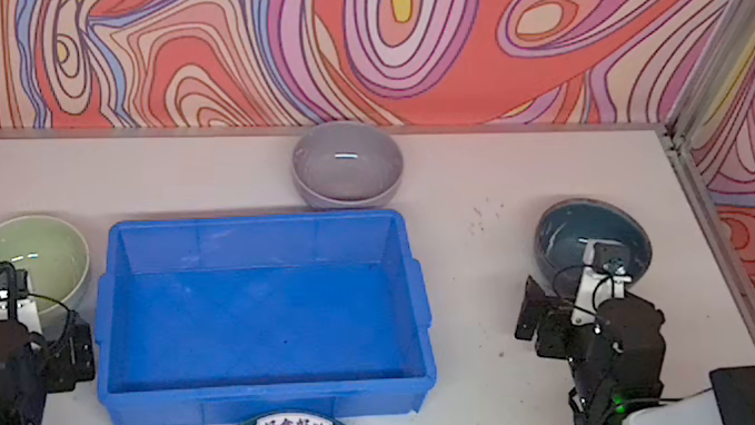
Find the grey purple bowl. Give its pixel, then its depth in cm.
(350, 164), 115.8 cm
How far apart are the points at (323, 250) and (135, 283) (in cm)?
24.8
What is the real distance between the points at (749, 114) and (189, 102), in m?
0.80
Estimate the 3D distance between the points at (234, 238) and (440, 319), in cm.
28.2
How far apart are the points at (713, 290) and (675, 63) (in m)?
0.35
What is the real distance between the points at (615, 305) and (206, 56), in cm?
66.1
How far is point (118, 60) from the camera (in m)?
1.19
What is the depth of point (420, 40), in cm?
117.5
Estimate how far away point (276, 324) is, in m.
1.03
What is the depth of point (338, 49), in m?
1.19
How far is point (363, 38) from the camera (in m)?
1.17
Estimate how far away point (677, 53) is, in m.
1.20
